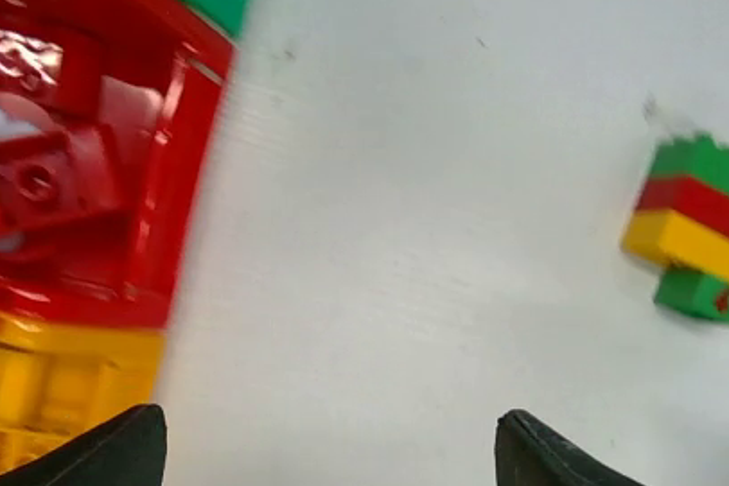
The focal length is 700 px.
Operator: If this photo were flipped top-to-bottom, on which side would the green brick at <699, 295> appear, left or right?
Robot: Right.
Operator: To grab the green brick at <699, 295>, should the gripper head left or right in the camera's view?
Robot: Right.
